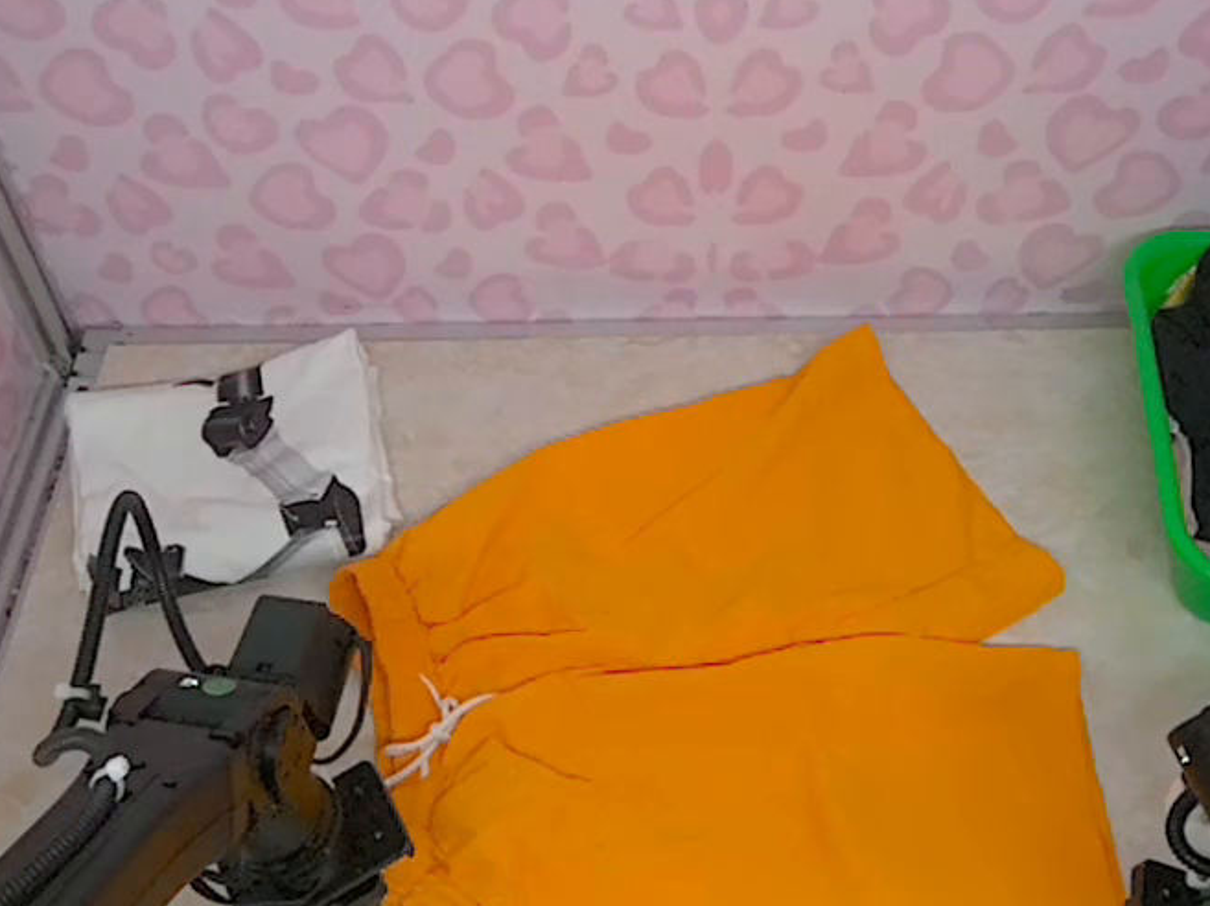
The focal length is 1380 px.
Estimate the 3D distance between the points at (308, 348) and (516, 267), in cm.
19.5
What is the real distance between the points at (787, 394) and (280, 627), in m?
0.55
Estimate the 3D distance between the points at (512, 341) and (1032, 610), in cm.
50.3
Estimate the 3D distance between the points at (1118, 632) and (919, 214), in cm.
38.7
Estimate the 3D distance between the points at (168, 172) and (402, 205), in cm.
19.2
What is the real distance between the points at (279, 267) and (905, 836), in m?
0.71
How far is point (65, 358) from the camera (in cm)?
125.8
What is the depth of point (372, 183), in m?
1.15
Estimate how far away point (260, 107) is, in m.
1.09
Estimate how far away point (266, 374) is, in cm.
116.3
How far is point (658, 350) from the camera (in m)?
1.22
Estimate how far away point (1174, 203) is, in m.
1.18
